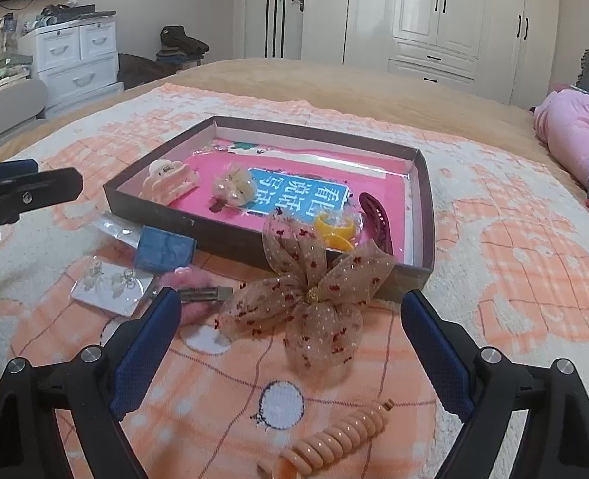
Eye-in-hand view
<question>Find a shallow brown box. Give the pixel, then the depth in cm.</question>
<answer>(176, 215), 23.0 centimetres</answer>
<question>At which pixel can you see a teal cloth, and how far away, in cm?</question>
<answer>This image doesn't seem to have a teal cloth in it.</answer>
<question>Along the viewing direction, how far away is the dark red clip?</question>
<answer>It's about 25.3 centimetres away.</answer>
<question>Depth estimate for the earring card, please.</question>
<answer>Estimated at 18.6 centimetres.</answer>
